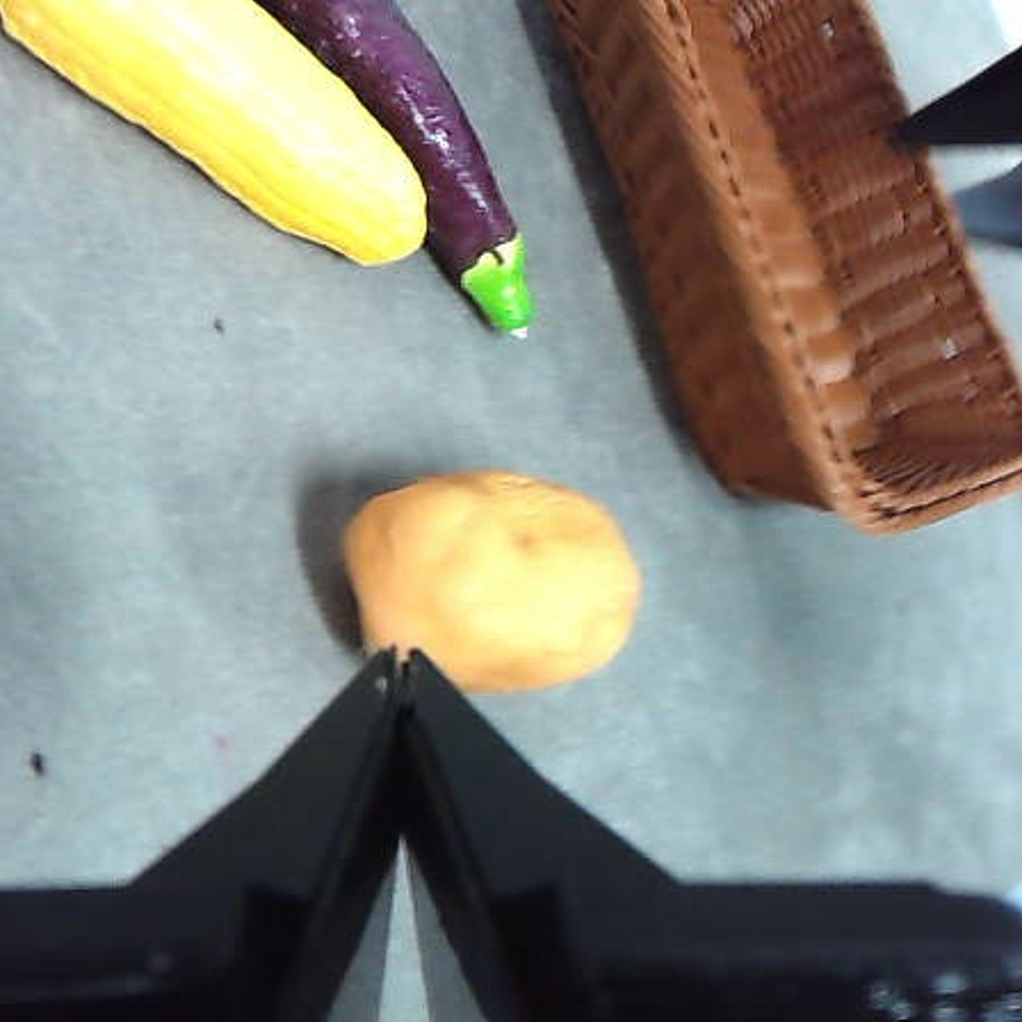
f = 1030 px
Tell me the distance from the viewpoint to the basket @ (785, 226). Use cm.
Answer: 51.4
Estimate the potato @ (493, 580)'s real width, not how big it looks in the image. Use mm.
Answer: 55
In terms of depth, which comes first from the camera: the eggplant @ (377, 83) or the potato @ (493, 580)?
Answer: potato
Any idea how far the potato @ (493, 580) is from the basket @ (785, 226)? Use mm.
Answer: 351
